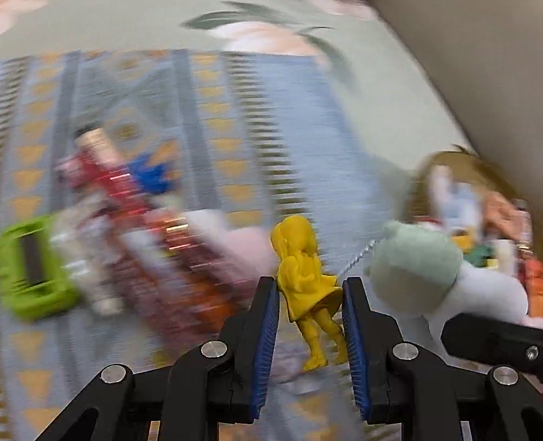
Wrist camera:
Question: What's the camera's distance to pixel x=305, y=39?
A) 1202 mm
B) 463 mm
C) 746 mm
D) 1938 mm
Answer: B

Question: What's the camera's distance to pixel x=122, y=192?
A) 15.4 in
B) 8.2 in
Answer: B

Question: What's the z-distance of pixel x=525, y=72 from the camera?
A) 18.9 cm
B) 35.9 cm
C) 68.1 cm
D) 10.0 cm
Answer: B

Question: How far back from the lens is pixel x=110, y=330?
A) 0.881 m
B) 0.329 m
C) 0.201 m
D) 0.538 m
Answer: C

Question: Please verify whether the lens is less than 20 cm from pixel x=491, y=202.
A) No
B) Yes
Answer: A

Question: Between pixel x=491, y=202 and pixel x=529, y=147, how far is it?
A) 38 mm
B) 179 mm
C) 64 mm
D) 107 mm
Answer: B

